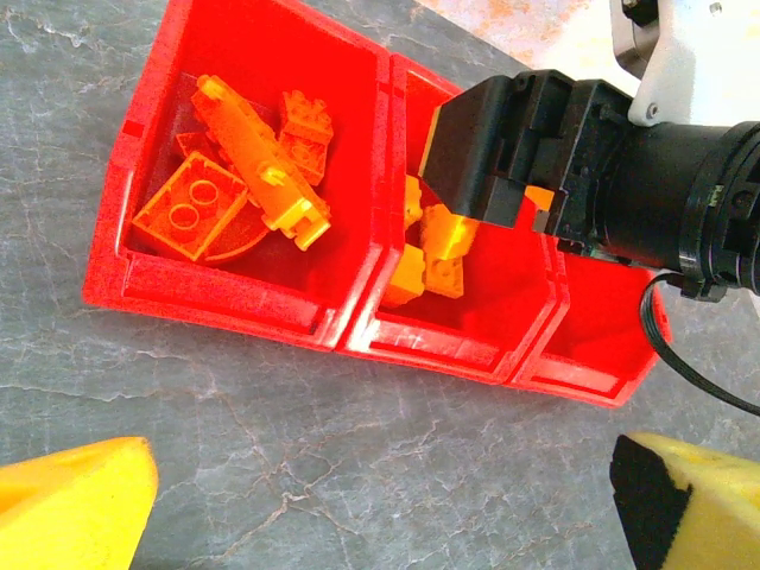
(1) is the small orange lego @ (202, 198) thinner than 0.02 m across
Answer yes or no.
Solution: no
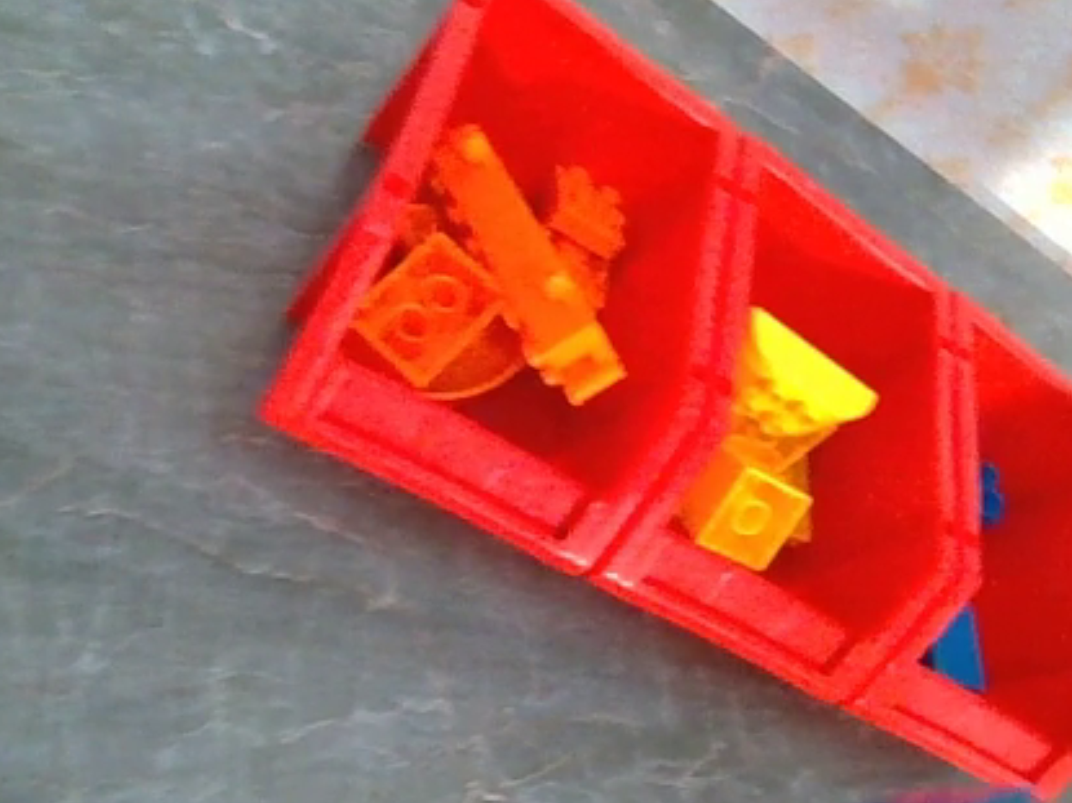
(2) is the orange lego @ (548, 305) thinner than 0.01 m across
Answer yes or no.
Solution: no
